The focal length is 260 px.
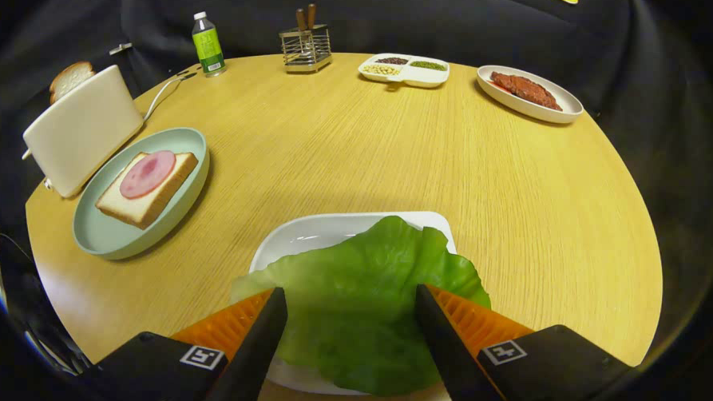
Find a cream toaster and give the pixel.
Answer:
(79, 128)

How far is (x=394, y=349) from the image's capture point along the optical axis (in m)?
0.12

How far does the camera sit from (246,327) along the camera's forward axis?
0.10 meters

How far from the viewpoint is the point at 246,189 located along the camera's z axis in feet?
0.79

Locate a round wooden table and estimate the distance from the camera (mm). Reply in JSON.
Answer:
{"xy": [395, 148], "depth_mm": 273}

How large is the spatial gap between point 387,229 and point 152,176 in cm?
25.7

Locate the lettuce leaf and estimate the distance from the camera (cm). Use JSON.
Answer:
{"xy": [358, 299], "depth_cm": 14.0}

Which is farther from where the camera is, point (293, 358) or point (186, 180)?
point (186, 180)

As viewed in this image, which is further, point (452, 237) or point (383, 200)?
point (383, 200)

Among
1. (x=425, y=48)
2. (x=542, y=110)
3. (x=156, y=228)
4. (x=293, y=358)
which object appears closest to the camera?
(x=293, y=358)

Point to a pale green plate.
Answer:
[107, 240]

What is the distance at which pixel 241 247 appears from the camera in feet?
0.64

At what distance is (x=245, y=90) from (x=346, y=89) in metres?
0.20

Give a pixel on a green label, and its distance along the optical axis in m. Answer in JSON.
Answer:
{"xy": [207, 44], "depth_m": 0.452}

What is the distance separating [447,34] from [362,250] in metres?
0.62

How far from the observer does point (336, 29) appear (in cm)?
53.4

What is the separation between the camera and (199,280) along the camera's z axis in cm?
17.3

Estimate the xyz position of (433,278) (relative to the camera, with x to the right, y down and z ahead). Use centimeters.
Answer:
(4.7, 5.5, 14.8)

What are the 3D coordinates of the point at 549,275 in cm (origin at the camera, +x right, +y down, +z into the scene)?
(15.2, 7.0, 15.7)

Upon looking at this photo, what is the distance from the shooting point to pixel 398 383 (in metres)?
0.10

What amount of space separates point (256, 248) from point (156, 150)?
0.790 ft

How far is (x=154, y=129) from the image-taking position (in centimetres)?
35.4

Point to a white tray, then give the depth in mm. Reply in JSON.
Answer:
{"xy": [306, 236], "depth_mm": 193}
